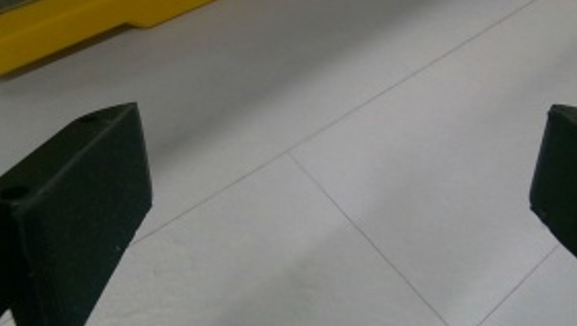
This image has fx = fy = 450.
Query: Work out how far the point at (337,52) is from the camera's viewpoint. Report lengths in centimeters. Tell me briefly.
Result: The point at (337,52) has a depth from the camera of 21.2 cm.
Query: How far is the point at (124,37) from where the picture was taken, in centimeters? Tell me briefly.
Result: In this image, the depth of the point at (124,37) is roughly 21.6 cm.
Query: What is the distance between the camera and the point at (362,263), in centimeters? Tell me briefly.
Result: From the viewpoint of this photo, the point at (362,263) is 15.2 cm away.
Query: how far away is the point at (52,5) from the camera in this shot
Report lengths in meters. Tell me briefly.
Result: The z-distance from the camera to the point at (52,5) is 0.193 m.
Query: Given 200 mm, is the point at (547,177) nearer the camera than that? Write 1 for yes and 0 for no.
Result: 1
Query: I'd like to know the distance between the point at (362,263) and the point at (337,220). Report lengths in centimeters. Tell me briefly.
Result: The point at (362,263) and the point at (337,220) sit about 1.8 cm from each other.
